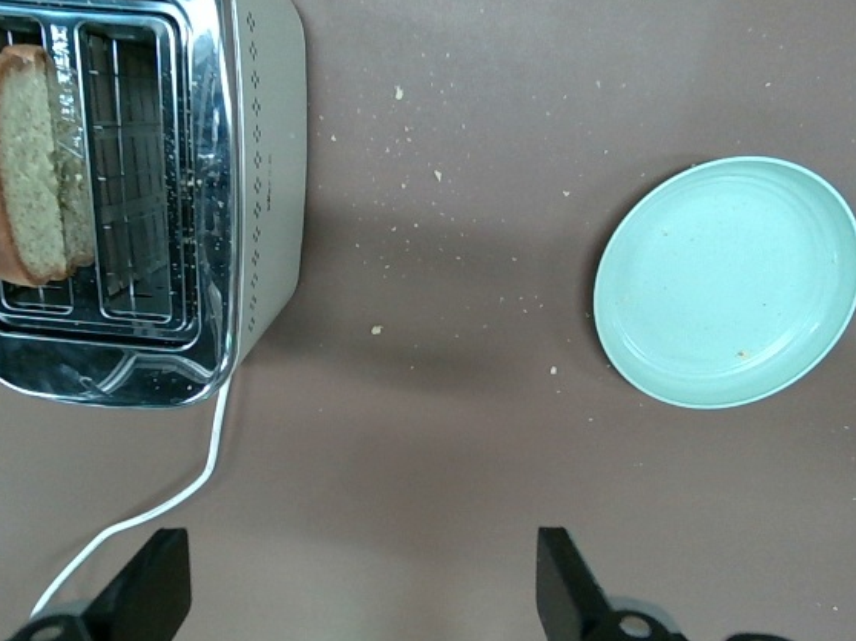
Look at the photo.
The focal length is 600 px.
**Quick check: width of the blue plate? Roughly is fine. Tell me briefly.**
Looks like 20 cm.

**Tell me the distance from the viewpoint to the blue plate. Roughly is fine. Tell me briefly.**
Maybe 46 cm.

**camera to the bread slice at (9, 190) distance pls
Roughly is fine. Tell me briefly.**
Looks like 24 cm.

